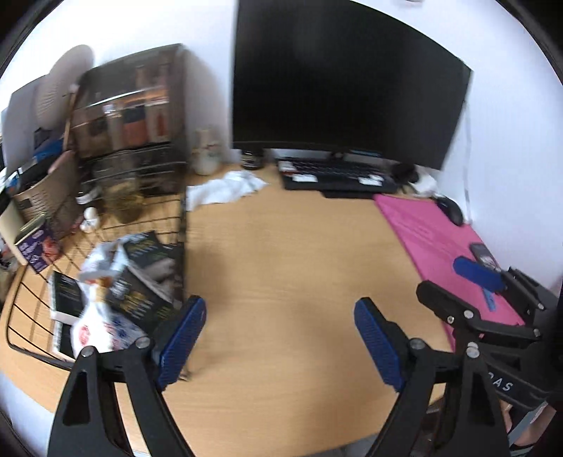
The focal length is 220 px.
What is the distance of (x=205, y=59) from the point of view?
13.25 inches

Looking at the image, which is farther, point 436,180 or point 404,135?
point 436,180

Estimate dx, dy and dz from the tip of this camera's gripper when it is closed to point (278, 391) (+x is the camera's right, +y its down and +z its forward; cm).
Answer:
(-0.1, 11.9, 4.8)

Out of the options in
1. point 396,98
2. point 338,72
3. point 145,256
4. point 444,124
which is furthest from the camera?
point 444,124

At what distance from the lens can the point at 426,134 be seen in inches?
14.74

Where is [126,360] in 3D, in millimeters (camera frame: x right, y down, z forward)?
(-55, 44, 54)

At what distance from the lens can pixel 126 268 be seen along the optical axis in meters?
0.144

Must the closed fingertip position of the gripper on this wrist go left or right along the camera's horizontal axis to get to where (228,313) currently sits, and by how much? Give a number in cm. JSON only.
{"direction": "left", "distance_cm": 6.0}

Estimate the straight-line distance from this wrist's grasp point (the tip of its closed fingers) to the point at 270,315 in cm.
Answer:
12.6

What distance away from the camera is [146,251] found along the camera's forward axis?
0.191m

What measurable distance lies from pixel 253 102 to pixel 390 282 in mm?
360

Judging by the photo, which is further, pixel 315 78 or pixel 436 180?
pixel 436 180

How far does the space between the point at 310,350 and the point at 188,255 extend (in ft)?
0.693

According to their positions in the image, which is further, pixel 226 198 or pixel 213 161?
pixel 213 161

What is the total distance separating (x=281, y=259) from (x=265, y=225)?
78 millimetres

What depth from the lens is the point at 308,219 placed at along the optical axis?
382 mm

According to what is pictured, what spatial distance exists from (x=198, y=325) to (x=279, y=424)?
0.152 m

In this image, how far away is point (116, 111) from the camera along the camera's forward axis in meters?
0.258

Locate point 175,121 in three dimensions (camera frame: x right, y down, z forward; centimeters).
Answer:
(-20.4, -23.1, 34.5)

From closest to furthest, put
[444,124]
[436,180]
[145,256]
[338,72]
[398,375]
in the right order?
[398,375] → [145,256] → [338,72] → [444,124] → [436,180]

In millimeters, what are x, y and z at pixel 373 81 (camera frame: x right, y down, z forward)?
(172, -287, 292)

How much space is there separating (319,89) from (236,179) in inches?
9.17

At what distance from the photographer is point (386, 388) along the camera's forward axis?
0.178 meters

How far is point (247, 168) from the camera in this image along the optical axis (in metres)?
0.500

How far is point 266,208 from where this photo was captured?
1.298 feet

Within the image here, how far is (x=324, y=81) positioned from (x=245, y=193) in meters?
0.261

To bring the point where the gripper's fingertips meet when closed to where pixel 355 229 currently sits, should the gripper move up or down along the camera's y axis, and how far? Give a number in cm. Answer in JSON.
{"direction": "up", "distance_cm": 5.1}
